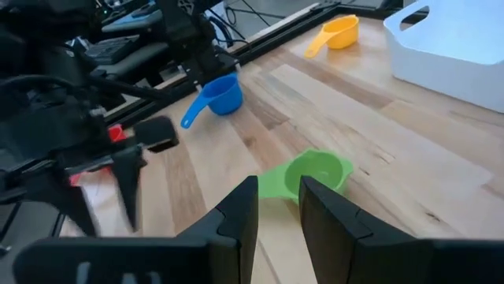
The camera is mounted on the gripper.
After a left-right flip of the picture, where would the blue handle at [201, 101] sit relative to the green cup at [317, 164]: left or right?
=> right
If the gripper were directly over the blue handle at [201, 101] but should be over the green cup at [317, 164], which way should it shift to correct the error, left or right?
=> right
